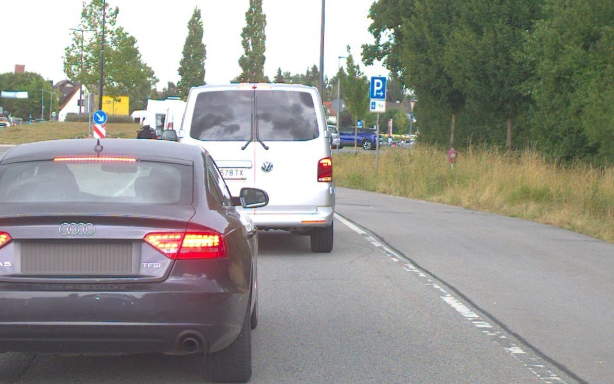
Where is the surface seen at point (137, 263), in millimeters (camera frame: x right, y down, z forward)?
(-898, 375, 9734)

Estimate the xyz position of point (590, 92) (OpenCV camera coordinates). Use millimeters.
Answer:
(7010, -2432, 45568)

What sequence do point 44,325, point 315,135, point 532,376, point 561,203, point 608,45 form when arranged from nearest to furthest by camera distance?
point 44,325 < point 532,376 < point 315,135 < point 561,203 < point 608,45

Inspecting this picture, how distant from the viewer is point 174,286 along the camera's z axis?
965cm

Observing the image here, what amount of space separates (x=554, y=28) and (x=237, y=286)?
1570 inches

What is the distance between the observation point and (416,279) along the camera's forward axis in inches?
713

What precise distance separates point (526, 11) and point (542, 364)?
44.0 meters

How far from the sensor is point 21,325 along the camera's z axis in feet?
31.8

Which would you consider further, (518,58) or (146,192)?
(518,58)

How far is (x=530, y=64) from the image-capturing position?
54249 mm

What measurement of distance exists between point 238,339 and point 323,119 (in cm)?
1117

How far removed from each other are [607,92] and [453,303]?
86.7ft

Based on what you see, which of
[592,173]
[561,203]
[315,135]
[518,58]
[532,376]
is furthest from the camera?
[518,58]

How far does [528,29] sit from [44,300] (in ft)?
151

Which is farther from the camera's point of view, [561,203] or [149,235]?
[561,203]

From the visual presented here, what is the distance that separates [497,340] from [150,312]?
4.19m

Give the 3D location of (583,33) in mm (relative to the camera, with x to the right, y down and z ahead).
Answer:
(6974, -3958, 46452)

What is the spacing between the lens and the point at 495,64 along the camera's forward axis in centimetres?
5477

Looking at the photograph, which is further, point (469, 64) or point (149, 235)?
point (469, 64)

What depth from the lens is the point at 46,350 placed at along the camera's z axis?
9675mm

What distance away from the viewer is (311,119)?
68.4ft

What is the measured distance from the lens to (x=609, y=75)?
4537cm

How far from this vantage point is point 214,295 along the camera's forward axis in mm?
9684
